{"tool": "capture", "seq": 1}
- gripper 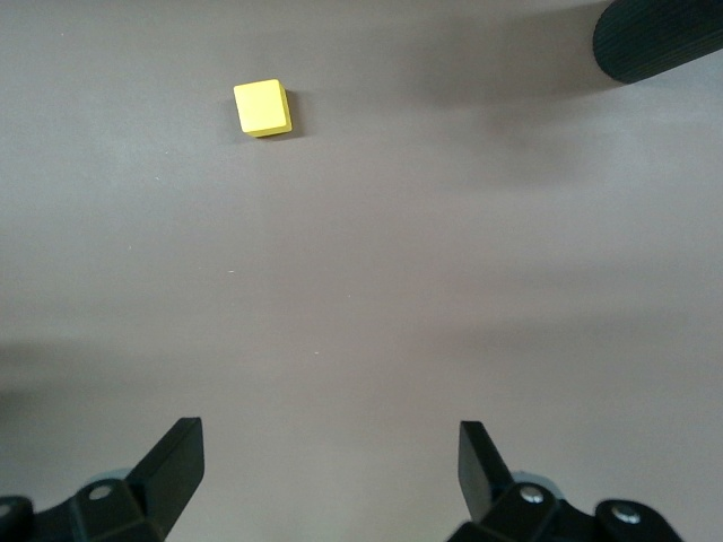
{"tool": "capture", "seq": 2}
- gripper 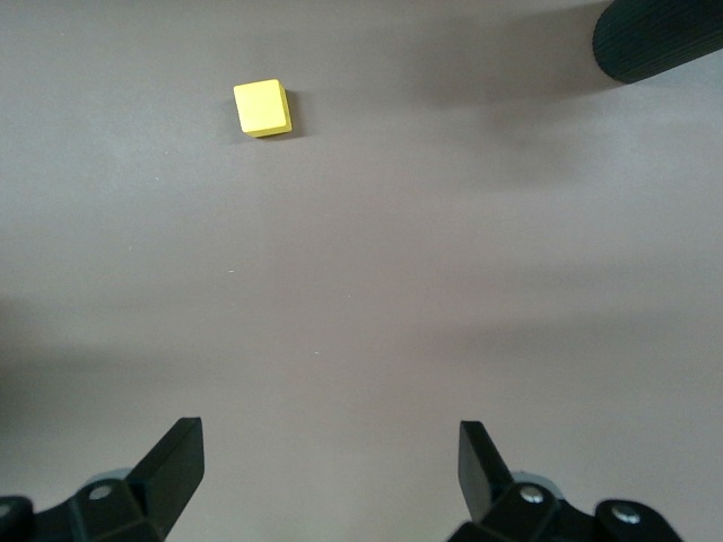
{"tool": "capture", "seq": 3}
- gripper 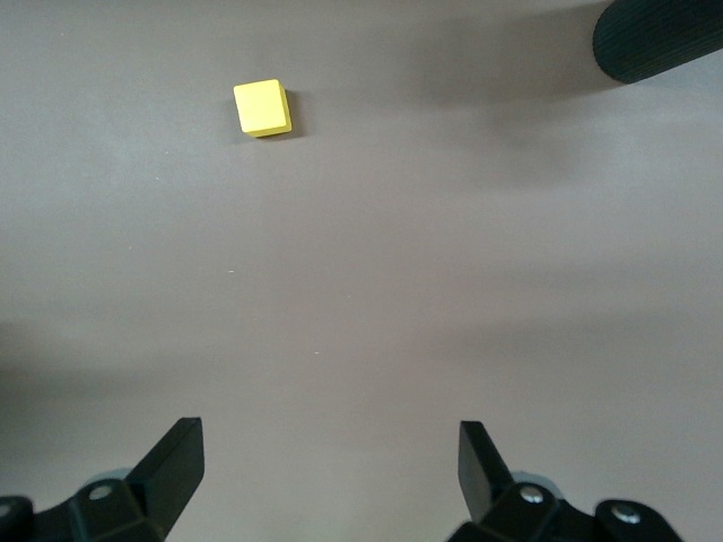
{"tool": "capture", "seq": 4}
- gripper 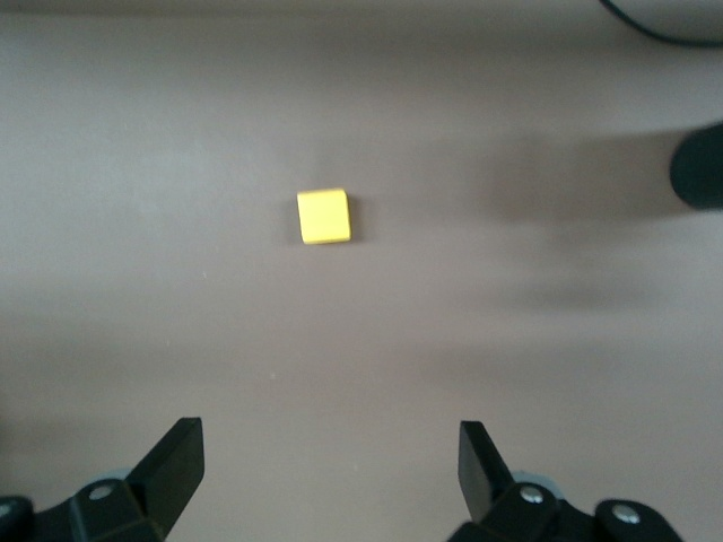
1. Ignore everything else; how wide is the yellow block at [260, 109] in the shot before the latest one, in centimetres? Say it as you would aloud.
Six centimetres.
